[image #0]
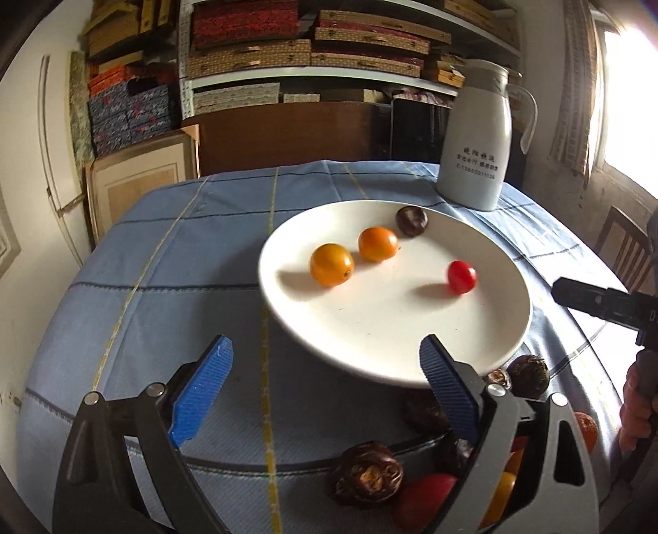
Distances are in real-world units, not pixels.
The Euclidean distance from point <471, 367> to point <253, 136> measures 1.133 metres.
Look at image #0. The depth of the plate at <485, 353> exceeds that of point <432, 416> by 0.032 metres.
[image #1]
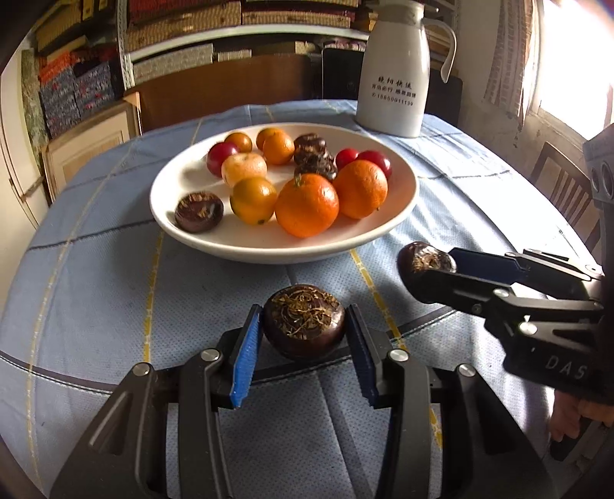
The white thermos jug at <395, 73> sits 0.302 metres from the camera.
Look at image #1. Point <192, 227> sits 0.161 metres from the camera.
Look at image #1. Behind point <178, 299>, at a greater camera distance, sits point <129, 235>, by 0.043 metres.
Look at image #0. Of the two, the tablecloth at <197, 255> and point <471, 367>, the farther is the tablecloth at <197, 255>.
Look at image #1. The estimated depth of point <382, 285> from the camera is 0.158 metres.
